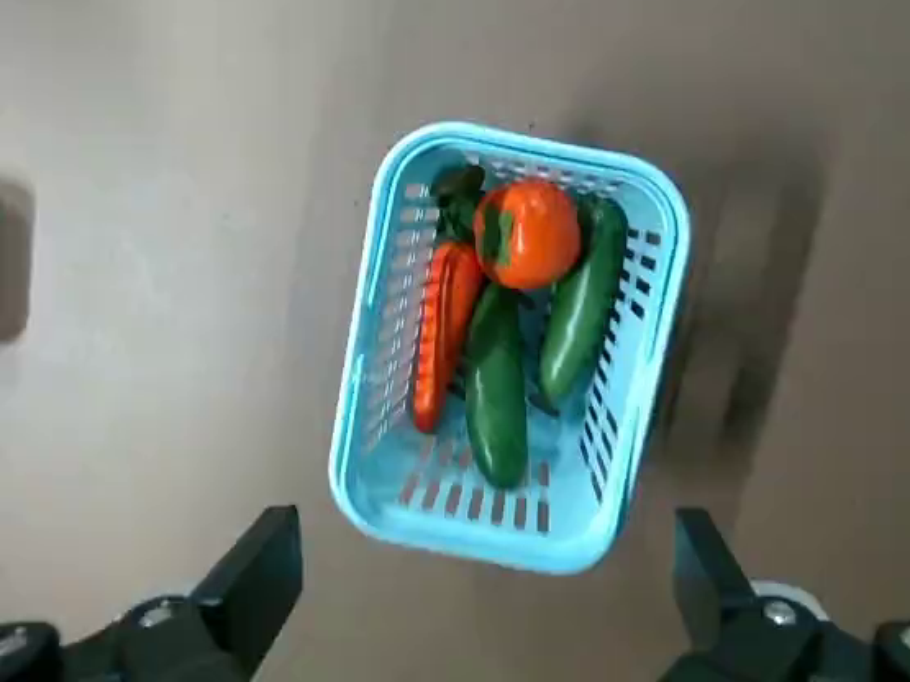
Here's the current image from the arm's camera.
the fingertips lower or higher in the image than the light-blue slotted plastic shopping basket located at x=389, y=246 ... Lower.
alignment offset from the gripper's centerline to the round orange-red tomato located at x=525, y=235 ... Right by 6 mm; up by 59 mm.
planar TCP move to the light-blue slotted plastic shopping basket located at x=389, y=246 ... Left by 80 mm; up by 54 mm.
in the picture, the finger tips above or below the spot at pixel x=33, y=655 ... Above.
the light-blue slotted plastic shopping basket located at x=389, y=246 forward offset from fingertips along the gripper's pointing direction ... 258 mm.
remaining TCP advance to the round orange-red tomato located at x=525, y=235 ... 312 mm.
